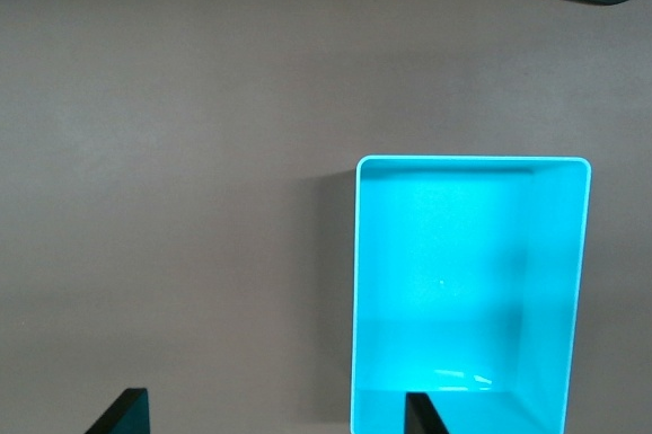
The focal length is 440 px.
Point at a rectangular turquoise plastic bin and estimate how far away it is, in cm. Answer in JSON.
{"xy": [468, 241], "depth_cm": 55.4}
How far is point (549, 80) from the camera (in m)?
0.525
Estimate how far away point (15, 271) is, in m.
0.579
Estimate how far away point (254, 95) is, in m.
0.537
